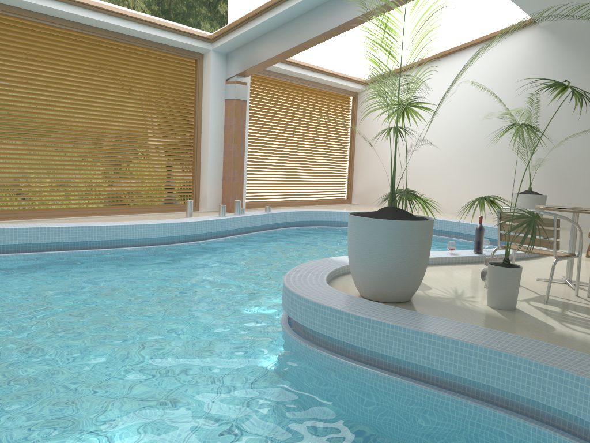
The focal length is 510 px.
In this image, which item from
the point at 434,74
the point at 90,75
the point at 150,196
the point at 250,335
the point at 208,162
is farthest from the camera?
the point at 150,196

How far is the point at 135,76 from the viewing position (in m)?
9.01

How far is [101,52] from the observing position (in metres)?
8.48

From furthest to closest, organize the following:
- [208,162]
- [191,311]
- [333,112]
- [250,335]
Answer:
[333,112]
[208,162]
[191,311]
[250,335]

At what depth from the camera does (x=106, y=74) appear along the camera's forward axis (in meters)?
8.57

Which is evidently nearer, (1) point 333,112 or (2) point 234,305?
(2) point 234,305

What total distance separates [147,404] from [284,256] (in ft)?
14.5

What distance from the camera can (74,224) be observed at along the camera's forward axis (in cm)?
672

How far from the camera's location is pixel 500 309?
3.84 metres

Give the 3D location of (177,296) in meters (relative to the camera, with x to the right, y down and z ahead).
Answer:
(-1.09, 0.69, 4.74)

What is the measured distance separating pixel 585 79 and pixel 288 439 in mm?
10633

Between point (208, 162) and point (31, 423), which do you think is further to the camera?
point (208, 162)

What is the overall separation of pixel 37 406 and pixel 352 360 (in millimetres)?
1852

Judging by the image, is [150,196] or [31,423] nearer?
[31,423]

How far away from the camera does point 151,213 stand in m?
9.21

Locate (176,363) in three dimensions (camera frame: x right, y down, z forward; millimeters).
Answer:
(-737, 884, 3179)

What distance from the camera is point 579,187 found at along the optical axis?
10497 mm

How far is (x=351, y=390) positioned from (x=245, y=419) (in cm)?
69

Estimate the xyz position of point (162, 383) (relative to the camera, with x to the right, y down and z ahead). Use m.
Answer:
(-0.75, 0.92, 2.89)

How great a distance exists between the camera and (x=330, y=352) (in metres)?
3.47

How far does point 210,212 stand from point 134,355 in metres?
6.74

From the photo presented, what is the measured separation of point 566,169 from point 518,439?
9.60 metres

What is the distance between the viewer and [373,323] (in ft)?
10.4
